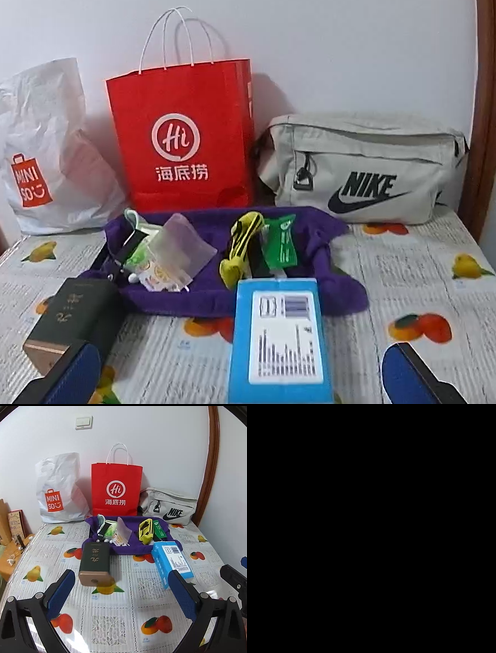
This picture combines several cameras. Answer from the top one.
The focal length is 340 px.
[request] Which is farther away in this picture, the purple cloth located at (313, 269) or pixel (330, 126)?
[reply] pixel (330, 126)
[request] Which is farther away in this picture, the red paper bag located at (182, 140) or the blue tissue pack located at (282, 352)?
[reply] the red paper bag
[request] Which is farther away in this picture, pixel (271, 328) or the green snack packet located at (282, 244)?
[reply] the green snack packet located at (282, 244)
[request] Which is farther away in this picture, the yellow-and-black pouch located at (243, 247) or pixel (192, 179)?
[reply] pixel (192, 179)
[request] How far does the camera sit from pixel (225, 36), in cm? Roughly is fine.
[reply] about 60 cm
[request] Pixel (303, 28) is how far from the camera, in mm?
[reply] about 586 mm
